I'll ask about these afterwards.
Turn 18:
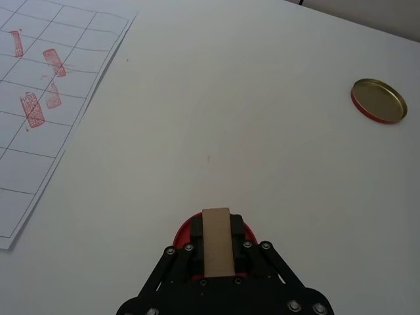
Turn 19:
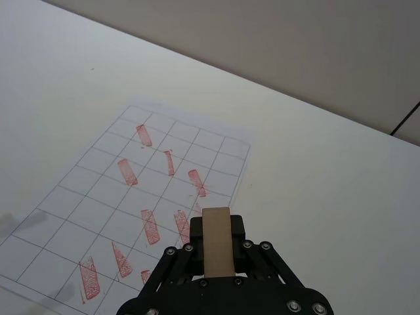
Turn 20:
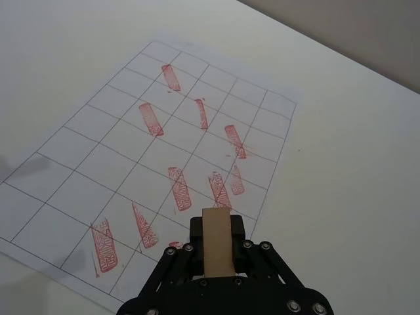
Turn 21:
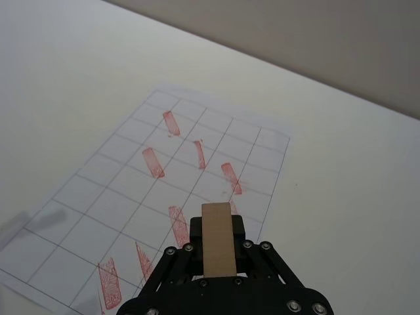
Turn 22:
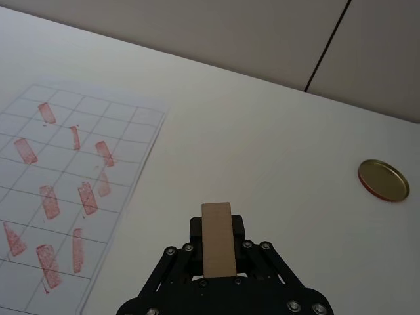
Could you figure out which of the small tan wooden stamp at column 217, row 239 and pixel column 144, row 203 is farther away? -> Pixel column 144, row 203
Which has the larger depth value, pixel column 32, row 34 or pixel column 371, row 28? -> Pixel column 32, row 34
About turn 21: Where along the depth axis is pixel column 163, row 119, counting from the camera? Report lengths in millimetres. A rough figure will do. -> 326 mm
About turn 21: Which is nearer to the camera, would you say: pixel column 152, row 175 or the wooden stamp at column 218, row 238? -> The wooden stamp at column 218, row 238
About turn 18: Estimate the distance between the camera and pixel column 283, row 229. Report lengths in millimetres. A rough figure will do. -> 211 mm
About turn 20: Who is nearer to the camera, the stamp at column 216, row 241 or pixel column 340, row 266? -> The stamp at column 216, row 241
